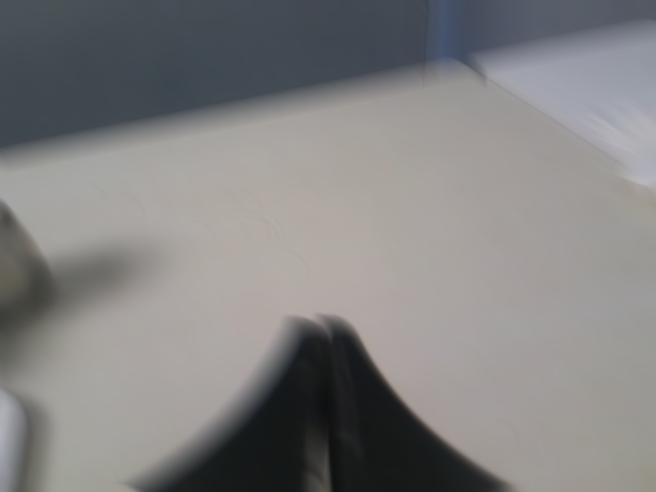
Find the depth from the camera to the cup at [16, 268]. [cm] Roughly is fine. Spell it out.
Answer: Thirty-eight centimetres.
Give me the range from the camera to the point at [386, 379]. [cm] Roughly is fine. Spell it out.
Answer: Thirty-one centimetres.
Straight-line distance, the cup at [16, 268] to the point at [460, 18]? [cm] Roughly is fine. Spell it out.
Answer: Eighty-seven centimetres.
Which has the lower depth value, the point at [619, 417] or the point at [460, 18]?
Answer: The point at [619, 417].
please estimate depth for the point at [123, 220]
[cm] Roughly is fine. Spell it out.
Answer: Forty-nine centimetres.
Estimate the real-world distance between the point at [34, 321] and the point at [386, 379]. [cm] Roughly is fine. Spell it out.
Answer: Twenty-seven centimetres.
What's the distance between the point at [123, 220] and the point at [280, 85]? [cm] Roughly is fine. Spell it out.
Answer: Fifty-two centimetres.
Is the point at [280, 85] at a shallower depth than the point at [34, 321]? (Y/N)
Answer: N.
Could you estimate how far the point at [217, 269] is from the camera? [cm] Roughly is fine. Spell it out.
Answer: Forty-two centimetres.
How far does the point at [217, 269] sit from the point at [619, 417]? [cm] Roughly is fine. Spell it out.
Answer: Twenty-nine centimetres.
